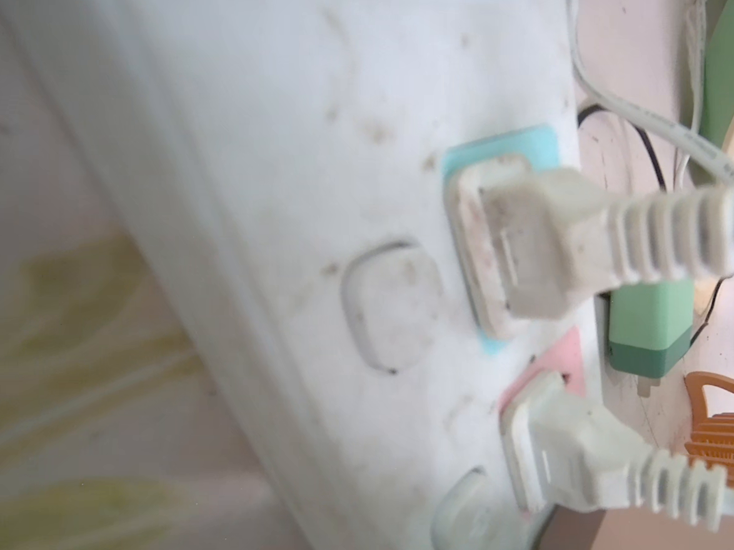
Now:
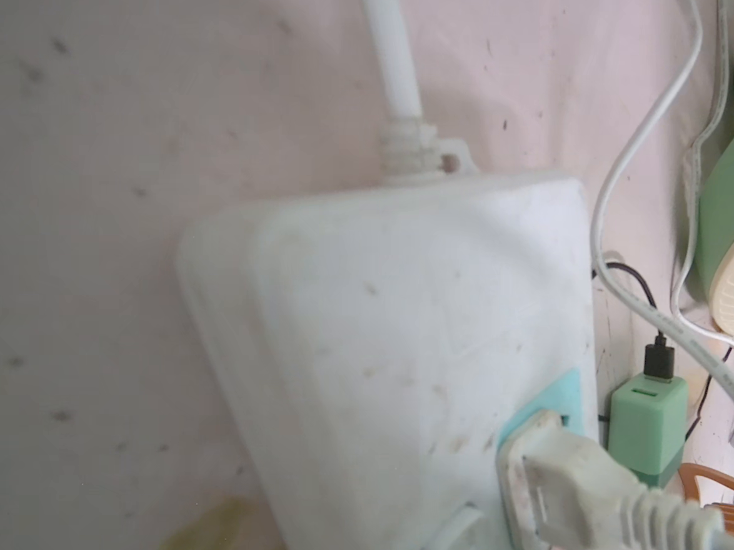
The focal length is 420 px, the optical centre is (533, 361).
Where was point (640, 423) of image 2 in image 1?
[643, 298]
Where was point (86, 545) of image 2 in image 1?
out of view
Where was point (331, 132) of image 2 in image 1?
out of view
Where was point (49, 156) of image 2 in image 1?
out of view
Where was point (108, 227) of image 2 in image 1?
out of view
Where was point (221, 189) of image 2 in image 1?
out of view
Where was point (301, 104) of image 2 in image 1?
out of view
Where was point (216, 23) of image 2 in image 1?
out of view
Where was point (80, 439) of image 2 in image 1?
out of view
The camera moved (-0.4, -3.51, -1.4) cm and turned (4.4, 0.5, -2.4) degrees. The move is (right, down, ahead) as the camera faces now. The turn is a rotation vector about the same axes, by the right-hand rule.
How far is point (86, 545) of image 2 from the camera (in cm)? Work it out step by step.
Same point in image 1: out of view, so can't triangulate
Depth ≈ 5.6 cm
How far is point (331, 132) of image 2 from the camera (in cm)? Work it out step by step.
Same point in image 1: out of view, so can't triangulate
Depth ≈ 7.2 cm
